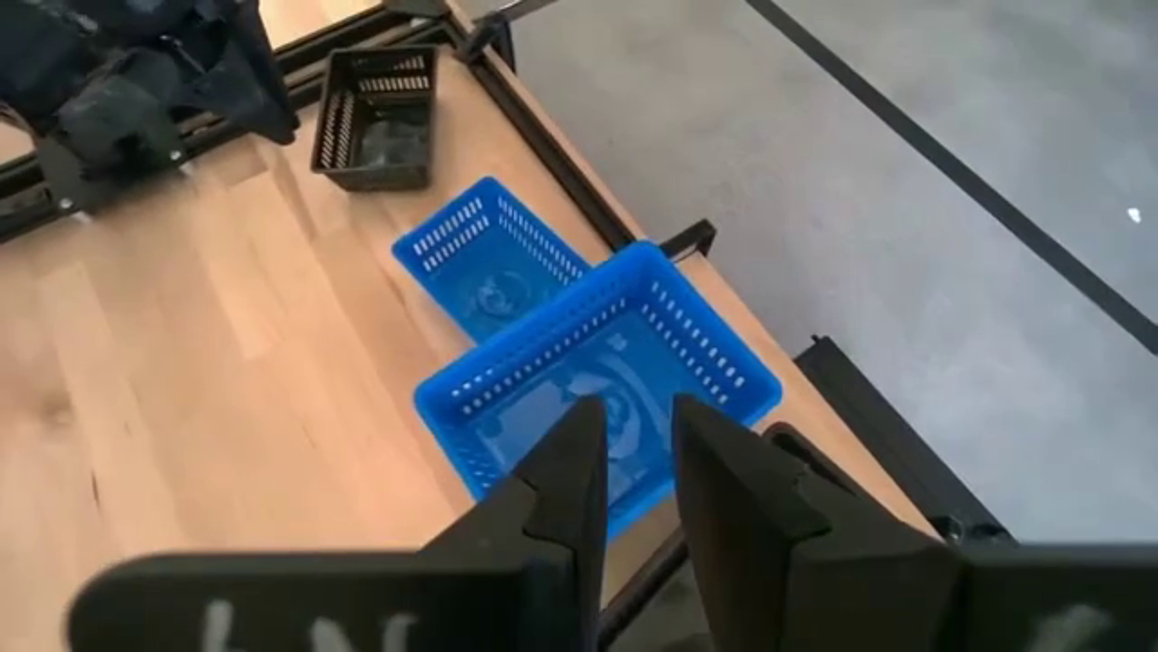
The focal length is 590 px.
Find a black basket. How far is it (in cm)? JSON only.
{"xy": [375, 124], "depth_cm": 63.6}
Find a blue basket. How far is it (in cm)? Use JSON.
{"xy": [628, 341], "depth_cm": 34.8}
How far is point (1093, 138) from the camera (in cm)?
160.5
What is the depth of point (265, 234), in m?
0.580
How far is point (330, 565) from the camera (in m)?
0.034
